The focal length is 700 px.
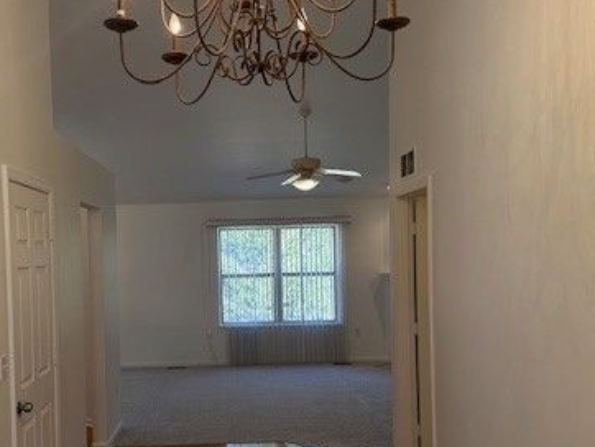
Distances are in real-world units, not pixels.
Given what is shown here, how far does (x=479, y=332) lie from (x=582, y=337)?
917 millimetres

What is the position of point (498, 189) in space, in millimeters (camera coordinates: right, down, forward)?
(834, -134, 3049)

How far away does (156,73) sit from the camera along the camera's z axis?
6.12 m

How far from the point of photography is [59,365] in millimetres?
3755

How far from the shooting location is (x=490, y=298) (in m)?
3.14

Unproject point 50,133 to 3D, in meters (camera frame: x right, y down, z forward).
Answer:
(-1.34, -0.48, 3.71)

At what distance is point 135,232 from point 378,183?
370cm

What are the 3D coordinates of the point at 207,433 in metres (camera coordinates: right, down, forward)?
(-0.80, 1.89, 6.12)

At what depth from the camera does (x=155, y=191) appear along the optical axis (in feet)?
32.0

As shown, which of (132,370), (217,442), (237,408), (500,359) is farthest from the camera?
(132,370)

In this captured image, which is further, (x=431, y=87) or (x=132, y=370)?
(x=132, y=370)

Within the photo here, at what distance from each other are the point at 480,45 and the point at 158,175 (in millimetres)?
6267

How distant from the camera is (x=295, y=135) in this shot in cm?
781

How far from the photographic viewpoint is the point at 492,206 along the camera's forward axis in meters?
3.12

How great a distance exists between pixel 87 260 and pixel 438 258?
2649mm

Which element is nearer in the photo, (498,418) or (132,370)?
(498,418)

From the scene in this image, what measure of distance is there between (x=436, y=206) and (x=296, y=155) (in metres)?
4.71

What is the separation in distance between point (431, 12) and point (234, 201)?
6.90 metres

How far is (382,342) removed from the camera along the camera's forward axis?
10.7m

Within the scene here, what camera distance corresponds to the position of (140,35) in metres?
5.51

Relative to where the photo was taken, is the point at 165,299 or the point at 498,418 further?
the point at 165,299

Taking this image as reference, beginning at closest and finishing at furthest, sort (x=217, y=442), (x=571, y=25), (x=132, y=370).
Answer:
(x=571, y=25), (x=217, y=442), (x=132, y=370)

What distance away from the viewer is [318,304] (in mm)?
10683
